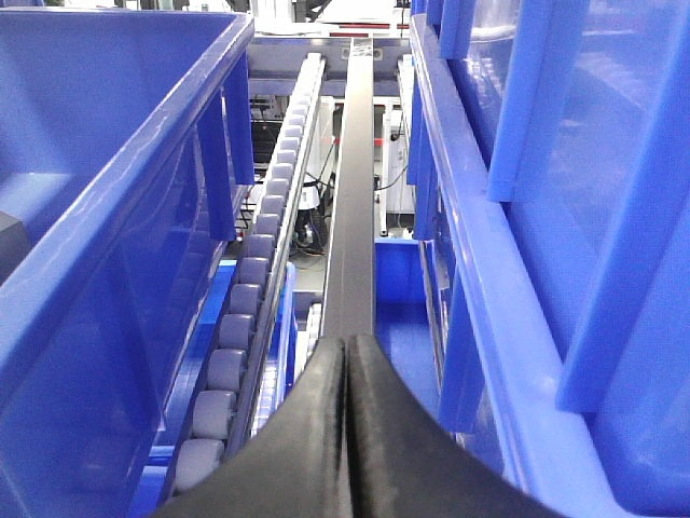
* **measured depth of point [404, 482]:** 2.6 inches
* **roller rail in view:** yes
